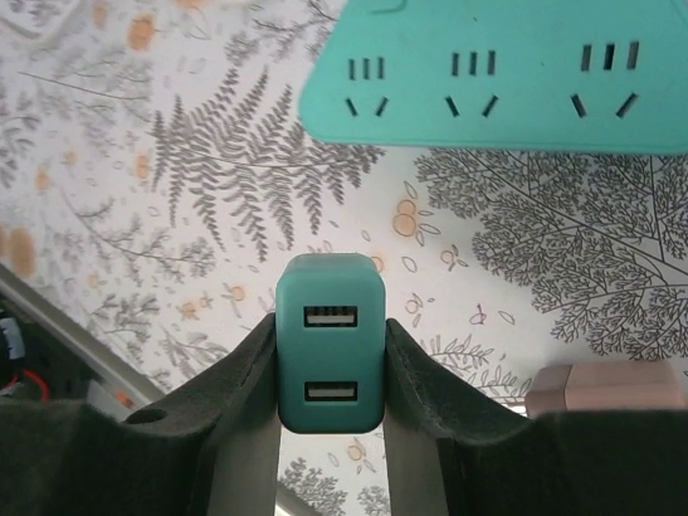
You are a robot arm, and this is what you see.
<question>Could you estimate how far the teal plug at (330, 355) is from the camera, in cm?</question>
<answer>11.5</answer>
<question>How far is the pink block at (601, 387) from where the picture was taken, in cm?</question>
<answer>15.8</answer>
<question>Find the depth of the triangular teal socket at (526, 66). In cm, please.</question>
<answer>16.3</answer>
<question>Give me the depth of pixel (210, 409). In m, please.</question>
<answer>0.079</answer>
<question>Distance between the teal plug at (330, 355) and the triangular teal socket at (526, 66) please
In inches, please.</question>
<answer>4.6</answer>
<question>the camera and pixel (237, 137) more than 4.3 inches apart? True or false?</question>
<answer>true</answer>
